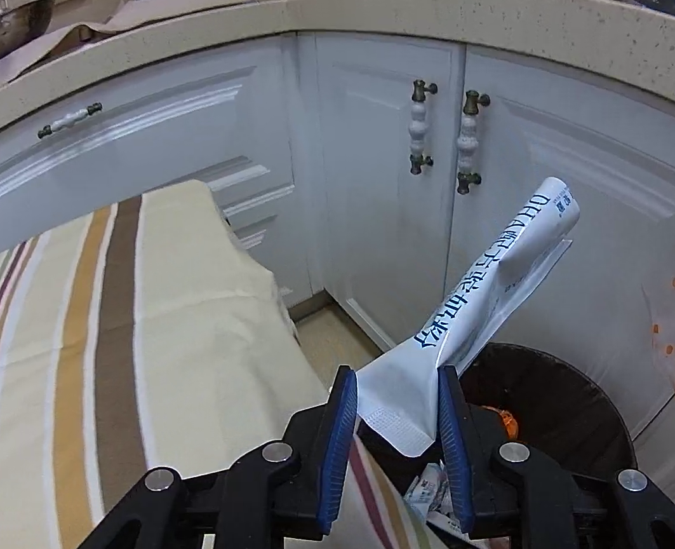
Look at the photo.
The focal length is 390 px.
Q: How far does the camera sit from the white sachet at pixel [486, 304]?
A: Roughly 5.0 in
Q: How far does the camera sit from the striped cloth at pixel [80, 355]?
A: Roughly 8.1 in
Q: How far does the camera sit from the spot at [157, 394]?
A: Roughly 7.2 in
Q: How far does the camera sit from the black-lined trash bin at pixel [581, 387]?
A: Roughly 13.6 in
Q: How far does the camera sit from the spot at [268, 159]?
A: Roughly 29.5 in
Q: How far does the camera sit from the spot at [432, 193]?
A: Roughly 19.4 in
